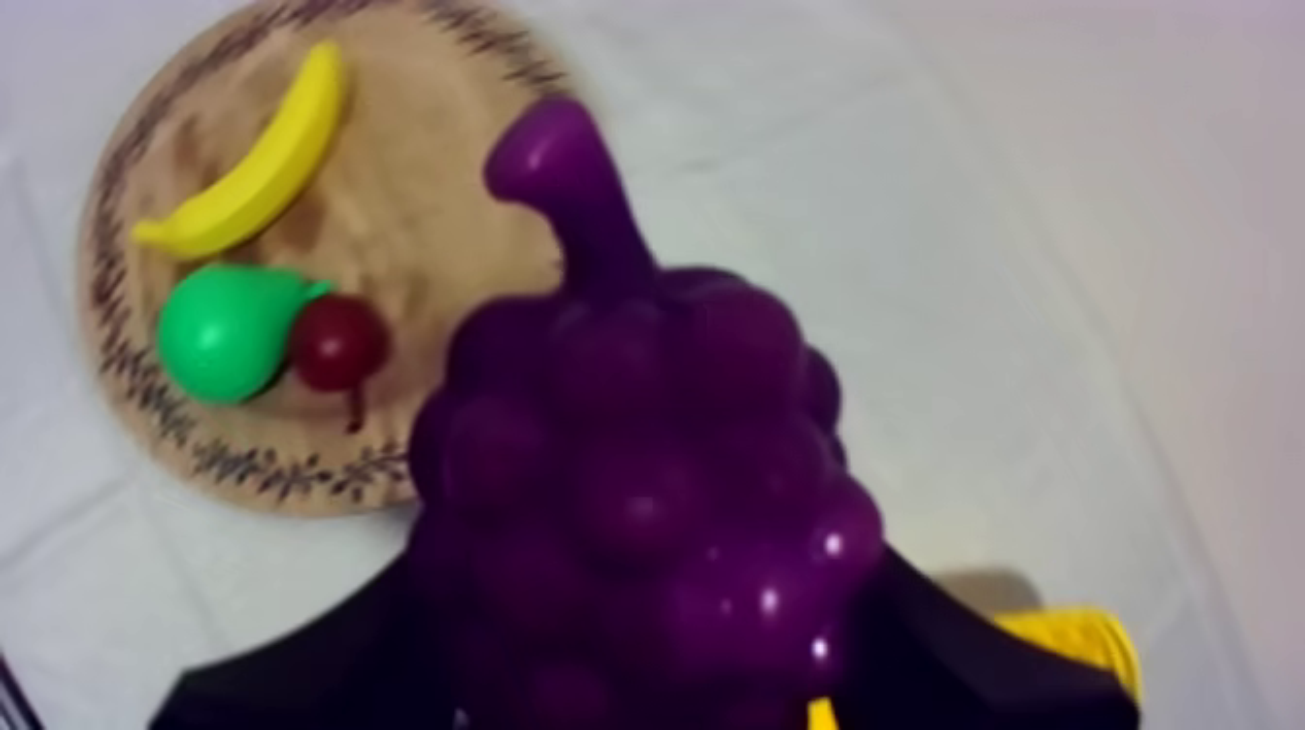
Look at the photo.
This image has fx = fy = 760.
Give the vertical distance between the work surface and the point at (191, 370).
0.050 m

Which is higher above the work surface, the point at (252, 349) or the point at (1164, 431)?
The point at (252, 349)

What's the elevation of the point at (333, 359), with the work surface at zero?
0.039 m

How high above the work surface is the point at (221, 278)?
0.049 m

